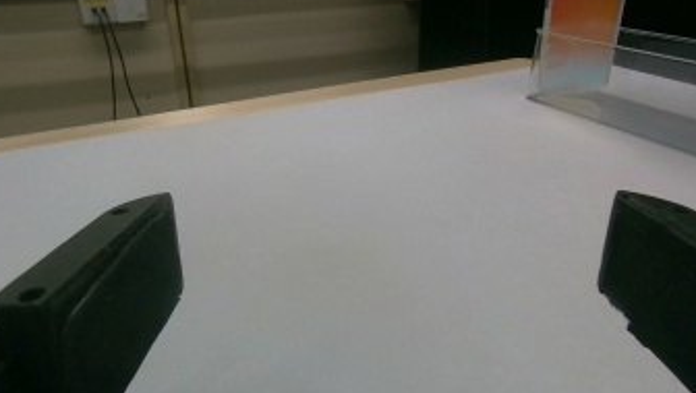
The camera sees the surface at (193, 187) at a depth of 30.4 cm.
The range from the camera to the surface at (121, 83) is 132.2 cm.
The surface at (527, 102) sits 47.3 cm from the camera.
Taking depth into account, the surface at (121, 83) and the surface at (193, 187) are 121.4 cm apart.
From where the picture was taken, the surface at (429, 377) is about 18.5 cm away.
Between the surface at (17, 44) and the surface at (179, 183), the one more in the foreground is the surface at (179, 183).
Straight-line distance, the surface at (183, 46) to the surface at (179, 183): 124.4 cm.
